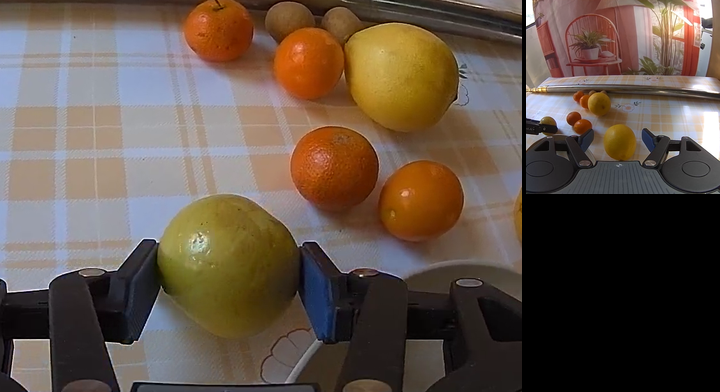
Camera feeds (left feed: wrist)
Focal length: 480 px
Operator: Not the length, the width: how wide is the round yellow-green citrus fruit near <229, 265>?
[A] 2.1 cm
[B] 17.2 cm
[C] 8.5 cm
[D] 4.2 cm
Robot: D
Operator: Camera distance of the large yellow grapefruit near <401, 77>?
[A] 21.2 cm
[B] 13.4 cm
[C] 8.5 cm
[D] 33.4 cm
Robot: A
